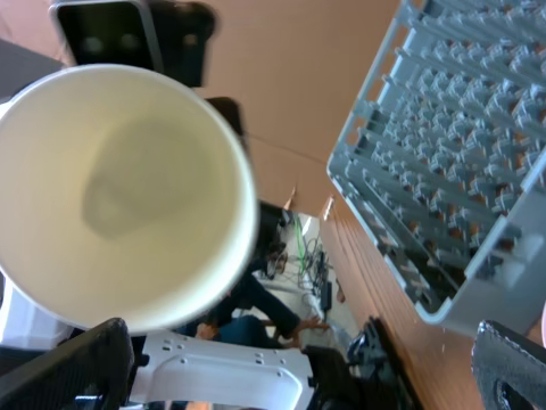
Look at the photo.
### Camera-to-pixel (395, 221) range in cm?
58.7

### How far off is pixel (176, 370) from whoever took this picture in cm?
39.4

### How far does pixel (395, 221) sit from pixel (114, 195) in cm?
49.7

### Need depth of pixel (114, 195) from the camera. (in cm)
17.0

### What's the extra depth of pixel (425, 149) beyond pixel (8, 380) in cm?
52.1

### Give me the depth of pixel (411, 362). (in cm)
51.5

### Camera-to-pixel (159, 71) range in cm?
21.1

